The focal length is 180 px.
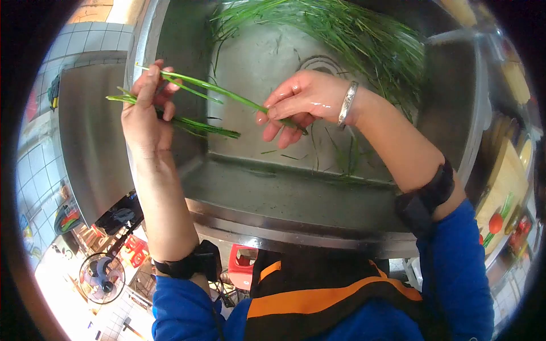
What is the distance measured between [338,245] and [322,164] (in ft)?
0.590

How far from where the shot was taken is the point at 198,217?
0.266 m

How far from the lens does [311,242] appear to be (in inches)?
10.18

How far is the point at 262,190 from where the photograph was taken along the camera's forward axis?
0.316m

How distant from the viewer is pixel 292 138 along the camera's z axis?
210mm

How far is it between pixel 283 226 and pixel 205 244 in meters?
0.122

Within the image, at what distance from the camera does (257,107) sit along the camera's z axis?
0.191m

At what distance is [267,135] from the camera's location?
0.671 feet

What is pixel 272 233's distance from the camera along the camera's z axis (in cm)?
25.9

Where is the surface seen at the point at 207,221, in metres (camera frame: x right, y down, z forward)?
(-0.124, 0.070, 0.266)

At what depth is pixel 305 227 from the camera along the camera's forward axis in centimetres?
25.2

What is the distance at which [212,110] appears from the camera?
13.80 inches

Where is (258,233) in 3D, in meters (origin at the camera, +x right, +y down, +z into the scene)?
(-0.037, 0.084, 0.261)

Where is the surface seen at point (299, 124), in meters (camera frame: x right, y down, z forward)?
(0.022, -0.069, 0.211)
